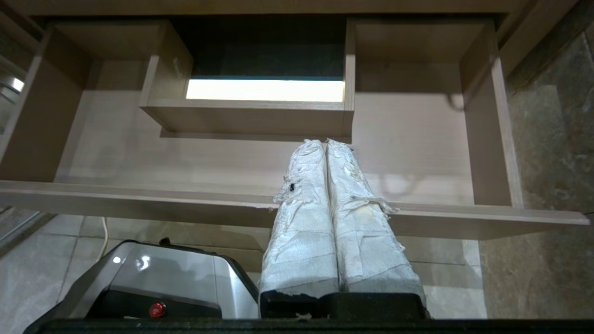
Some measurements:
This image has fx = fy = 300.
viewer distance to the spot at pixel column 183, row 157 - 65 centimetres
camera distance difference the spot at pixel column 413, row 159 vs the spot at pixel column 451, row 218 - 23 centimetres
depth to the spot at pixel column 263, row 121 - 59 centimetres
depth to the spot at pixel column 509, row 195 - 46 centimetres
